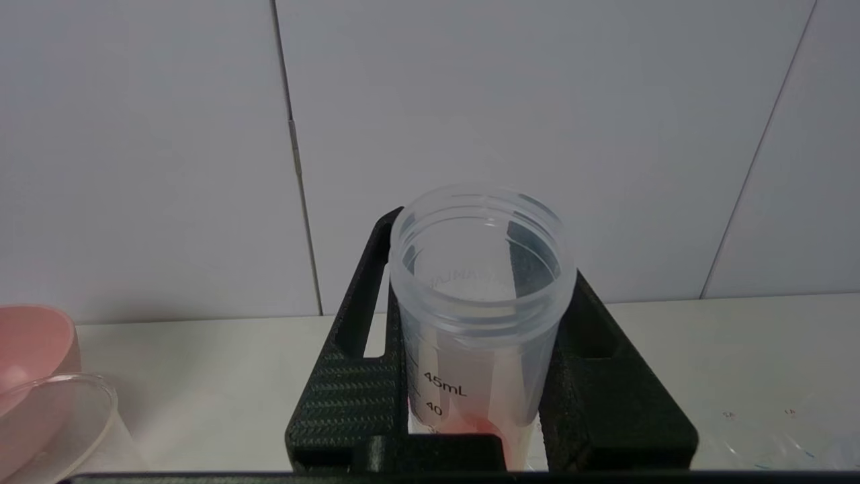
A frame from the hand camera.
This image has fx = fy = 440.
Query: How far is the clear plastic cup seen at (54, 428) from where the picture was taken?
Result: Roughly 0.249 meters from the viewpoint.
